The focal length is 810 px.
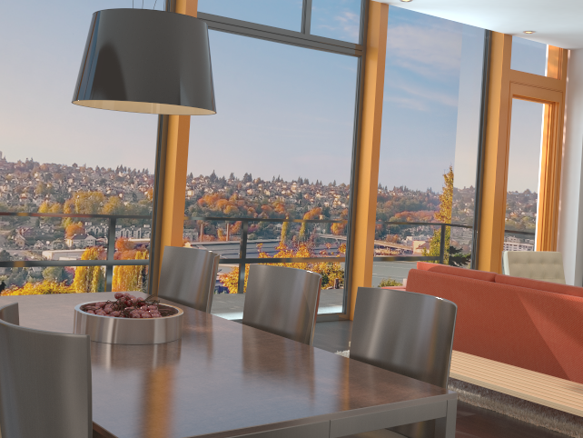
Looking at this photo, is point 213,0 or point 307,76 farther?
point 307,76

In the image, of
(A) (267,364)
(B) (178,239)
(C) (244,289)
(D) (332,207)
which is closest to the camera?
(A) (267,364)

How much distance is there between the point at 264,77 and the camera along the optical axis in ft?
23.9

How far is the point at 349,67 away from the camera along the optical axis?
792 centimetres

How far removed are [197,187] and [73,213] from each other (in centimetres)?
116

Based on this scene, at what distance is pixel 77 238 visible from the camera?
6.26m

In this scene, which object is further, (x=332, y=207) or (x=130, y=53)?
(x=332, y=207)

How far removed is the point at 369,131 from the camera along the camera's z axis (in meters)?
7.96

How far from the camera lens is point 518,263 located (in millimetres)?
7526

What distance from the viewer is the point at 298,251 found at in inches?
303

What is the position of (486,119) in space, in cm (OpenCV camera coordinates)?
(222, -114, 926)

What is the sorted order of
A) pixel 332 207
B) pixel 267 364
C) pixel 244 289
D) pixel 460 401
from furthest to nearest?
pixel 332 207
pixel 244 289
pixel 460 401
pixel 267 364

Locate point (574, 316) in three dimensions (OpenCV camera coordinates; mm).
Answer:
(1579, 541, 4630)

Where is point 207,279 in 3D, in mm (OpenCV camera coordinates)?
(-427, 305, 4092)

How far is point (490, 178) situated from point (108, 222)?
468 centimetres

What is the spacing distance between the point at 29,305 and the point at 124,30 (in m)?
1.44

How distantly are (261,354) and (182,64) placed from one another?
110cm

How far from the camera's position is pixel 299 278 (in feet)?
11.7

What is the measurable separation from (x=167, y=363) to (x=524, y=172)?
25.2ft

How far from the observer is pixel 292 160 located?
24.8ft

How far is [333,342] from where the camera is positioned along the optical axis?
695 centimetres

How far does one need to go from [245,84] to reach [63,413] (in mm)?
5509

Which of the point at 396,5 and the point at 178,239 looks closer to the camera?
the point at 178,239
